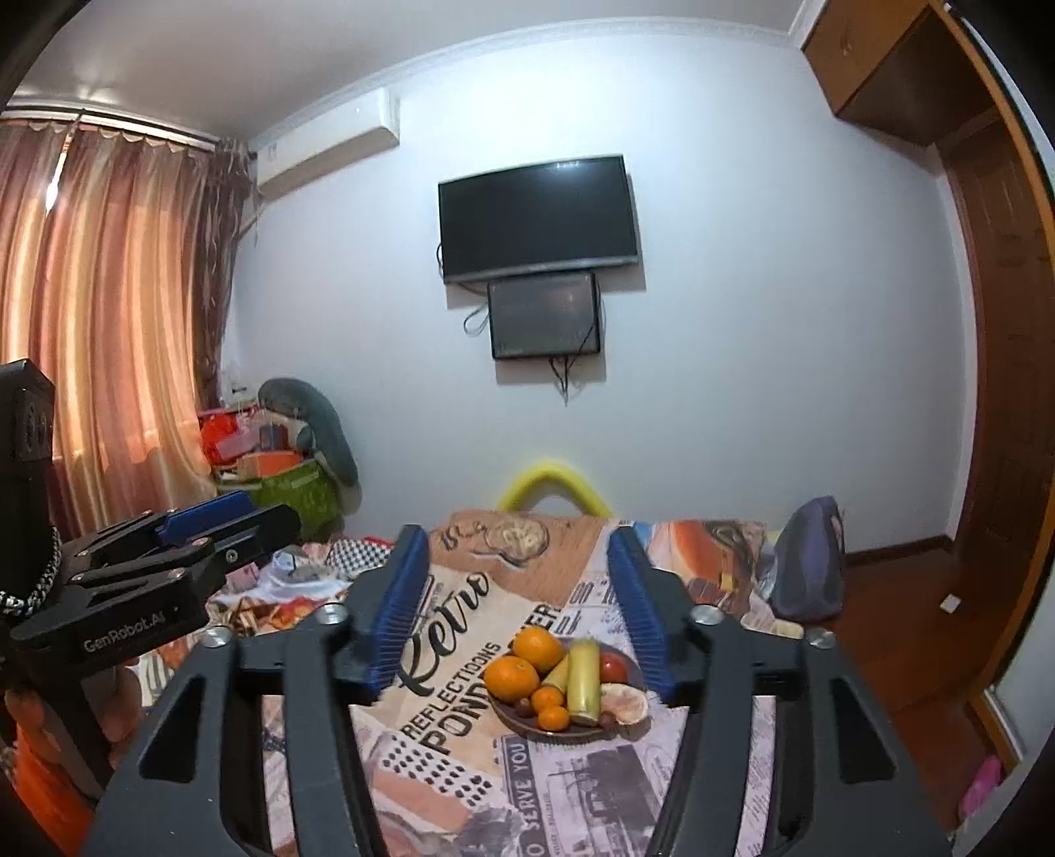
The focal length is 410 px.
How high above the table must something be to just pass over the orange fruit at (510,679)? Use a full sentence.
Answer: The top of the orange fruit at (510,679) is 54 mm above the table.
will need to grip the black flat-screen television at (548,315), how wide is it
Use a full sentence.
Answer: The physical width of the black flat-screen television at (548,315) comes out to 390 mm.
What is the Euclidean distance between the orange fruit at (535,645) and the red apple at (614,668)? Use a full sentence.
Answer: In the real scene, the orange fruit at (535,645) and the red apple at (614,668) are separated by 102 mm, point to point.
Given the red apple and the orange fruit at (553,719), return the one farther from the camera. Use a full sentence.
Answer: Measured from the camera, the farther of the red apple and the orange fruit at (553,719) is the red apple.
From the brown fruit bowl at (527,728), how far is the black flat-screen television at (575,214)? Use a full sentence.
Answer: The straight-line distance between the brown fruit bowl at (527,728) and the black flat-screen television at (575,214) is 1457 mm.
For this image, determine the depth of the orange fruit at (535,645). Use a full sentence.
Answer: From the lens, the orange fruit at (535,645) is about 458 mm away.
